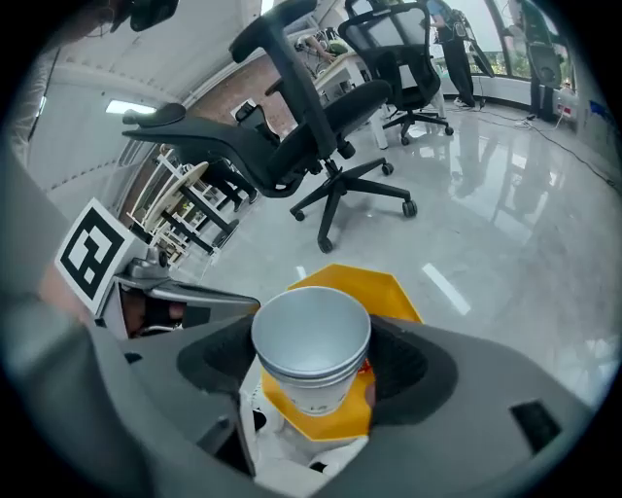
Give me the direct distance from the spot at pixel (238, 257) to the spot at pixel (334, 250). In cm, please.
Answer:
81.9 cm
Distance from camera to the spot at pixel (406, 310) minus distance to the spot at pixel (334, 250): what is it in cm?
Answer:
-48.4 cm
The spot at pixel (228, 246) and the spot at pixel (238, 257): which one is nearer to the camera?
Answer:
the spot at pixel (238, 257)
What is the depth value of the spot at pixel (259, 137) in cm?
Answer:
64.2 cm
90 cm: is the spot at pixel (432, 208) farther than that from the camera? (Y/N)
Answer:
N
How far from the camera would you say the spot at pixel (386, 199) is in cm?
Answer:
64.9 cm
